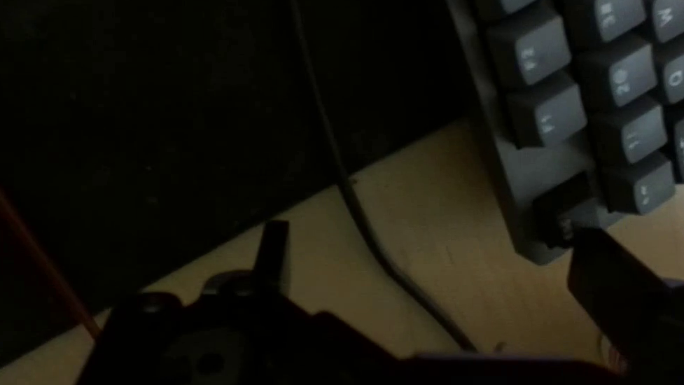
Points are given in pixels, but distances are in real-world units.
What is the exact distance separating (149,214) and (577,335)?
6.91 inches

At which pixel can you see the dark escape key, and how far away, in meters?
(570, 211), 0.149 meters

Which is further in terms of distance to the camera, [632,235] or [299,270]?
[632,235]

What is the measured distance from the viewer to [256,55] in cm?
14.5

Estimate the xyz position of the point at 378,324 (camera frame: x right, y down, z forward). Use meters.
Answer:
(0.013, 0.048, 0.190)

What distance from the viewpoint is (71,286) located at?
0.158 m

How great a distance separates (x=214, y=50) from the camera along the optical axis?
142 mm

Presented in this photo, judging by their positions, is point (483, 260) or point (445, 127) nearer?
point (445, 127)

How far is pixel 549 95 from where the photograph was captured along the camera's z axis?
0.132 metres

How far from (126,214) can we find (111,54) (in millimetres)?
47

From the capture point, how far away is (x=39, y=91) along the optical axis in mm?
137

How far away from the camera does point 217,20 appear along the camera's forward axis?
14.0cm

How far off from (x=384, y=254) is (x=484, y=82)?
67mm

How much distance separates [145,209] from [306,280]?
0.188 ft

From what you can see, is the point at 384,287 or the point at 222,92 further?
the point at 384,287

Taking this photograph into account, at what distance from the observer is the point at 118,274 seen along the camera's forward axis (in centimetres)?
16.0

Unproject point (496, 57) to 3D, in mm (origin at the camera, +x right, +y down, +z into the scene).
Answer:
(40, -35, 132)

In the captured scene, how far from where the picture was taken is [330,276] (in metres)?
0.178
